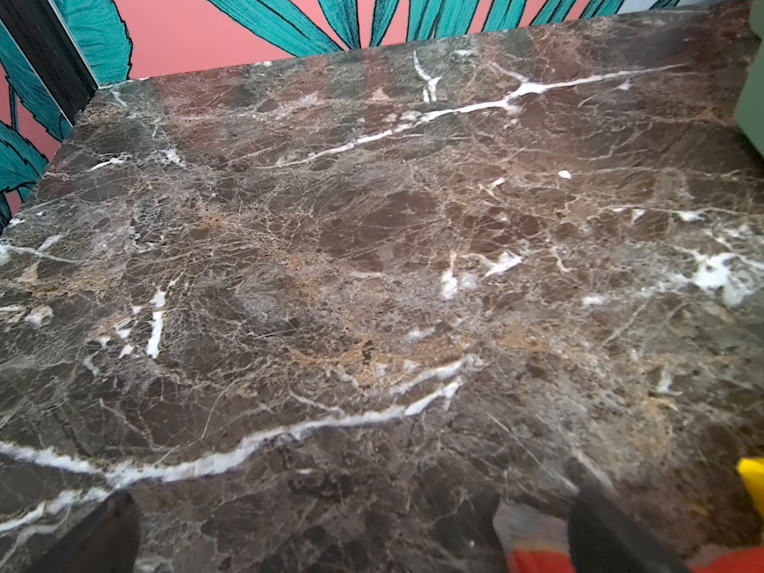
How far away along the pointing direction is the bag located at [543, 566] from the gripper fingertips in centimeters? Number only. Answer: 1.4
lateral/vertical alignment correction for the bag located at [543, 566]
Report lengths in centimeters. Number only. Count right and up as positive. Answer: [+5.7, -4.3]
